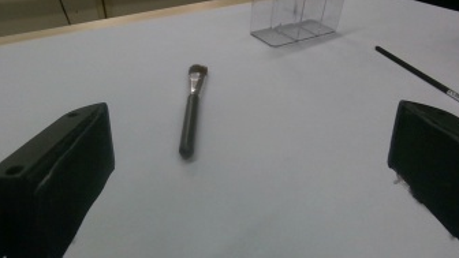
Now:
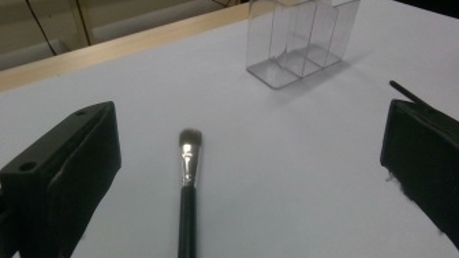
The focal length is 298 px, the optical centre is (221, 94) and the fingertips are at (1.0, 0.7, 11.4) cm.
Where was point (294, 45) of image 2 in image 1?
[293, 20]
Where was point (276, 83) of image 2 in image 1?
[275, 43]
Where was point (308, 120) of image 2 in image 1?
[299, 68]
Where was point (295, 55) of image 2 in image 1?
[293, 26]
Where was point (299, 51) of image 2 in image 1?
[297, 24]
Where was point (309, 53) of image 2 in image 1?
[306, 25]
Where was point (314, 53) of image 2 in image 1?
[310, 26]
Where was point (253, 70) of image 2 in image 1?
[256, 34]
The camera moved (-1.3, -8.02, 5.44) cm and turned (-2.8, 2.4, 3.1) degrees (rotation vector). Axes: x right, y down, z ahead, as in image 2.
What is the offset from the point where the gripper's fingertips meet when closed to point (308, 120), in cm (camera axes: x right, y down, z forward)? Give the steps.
In image 1: (299, 68)
Lens distortion: small
Without the rotation = (299, 68) rotated by (2.8, -2.4, -3.1) degrees = (284, 50)
Disparity in y = 50 - 120 = -70 px
Pixels from centre = 50 - 94 = -44 px
Depth = (focal length * move down - pixels from centre * move ahead) / disparity = (298 * (-8.02) - (-44) * 5.44) / (-70) = (-2389.96 - (-239.36)) / (-70) = -2150.6 / (-70) = 30.7 cm
Right of the camera = (x - centre x) * depth / focal length = (308 - 221) * 30.7 / 298 = 9.0 cm
Down from the camera = (y - centre y) * depth / focal length = (120 - 94) * 30.7 / 298 = 2.7 cm
Offset = (right, down, depth) - fingertips = (9.0, 2.7, 30.7) - (1.0, 0.7, 11.4) = (8.0, 2.0, 19.3) cm
Would closing now pinch that exact spot? no
